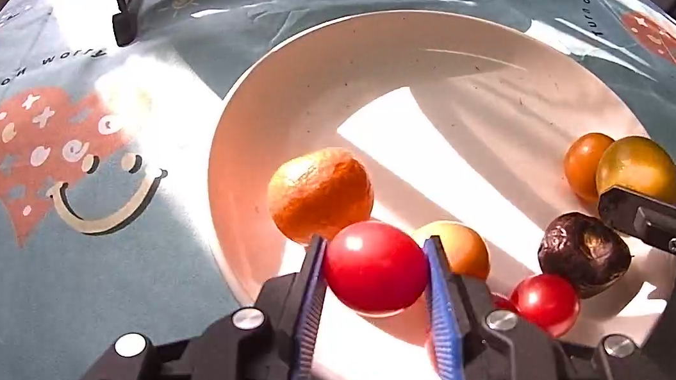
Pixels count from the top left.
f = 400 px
### Going left to right through the image, is the cherry tomato located at (374, 266) the first of the small red tomato located at (545, 298) and the cherry tomato located at (374, 266) you would count?
Yes

### After a 180-degree roll of the camera about its lens axis, is the orange fruit located at (321, 191) pictured to the right or left of the small red tomato located at (545, 298)?
Right

### Someone says the cherry tomato located at (374, 266) is nearer to the camera than the orange fruit located at (321, 191). Are they right?
Yes

